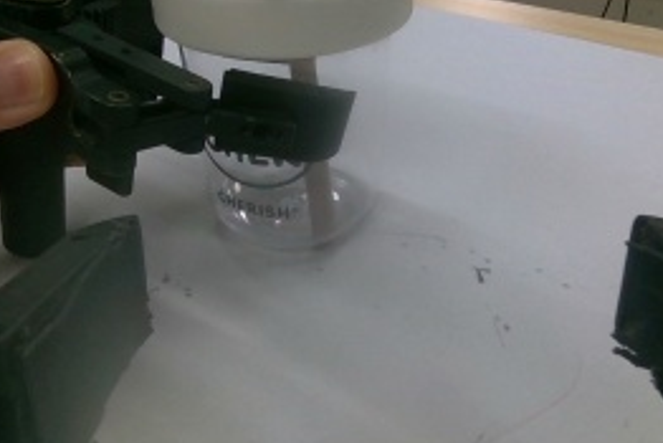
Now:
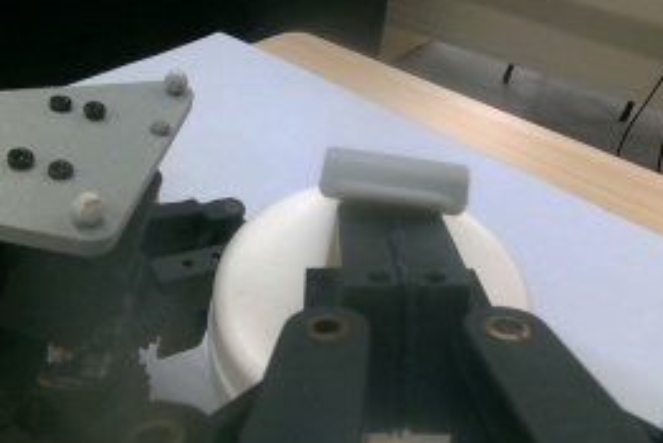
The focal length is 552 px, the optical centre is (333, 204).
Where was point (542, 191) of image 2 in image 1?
[475, 25]
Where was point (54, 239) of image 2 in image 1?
out of view
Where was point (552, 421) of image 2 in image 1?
on the gripper
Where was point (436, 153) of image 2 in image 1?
hidden
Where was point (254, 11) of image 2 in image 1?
out of view
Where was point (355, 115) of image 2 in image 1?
out of view
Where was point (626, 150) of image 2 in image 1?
hidden
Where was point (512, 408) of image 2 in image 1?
on the gripper
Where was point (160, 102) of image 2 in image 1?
out of view
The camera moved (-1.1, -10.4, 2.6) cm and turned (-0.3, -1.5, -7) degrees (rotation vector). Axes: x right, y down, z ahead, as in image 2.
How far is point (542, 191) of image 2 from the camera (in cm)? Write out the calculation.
In image 1: (475, 25)
Lens distortion: small
Without the rotation = (475, 25) rotated by (0.3, 1.5, 7) degrees = (512, 40)
Shift in y = 40 − 191 = -151 px
Pixels from centre = 40 − 204 = -164 px
Depth = (focal length × move down − pixels from centre × move ahead) ÷ shift = (552 × (-10.4) − (-164) × 2.6) ÷ (-151) = (-5740.8 − (-426.4)) ÷ (-151) = -5314.4 ÷ (-151) = 35.2 cm
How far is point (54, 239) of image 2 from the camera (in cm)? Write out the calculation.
In image 1: out of view, so can't triangulate
Estimated depth ≈ 9.2 cm
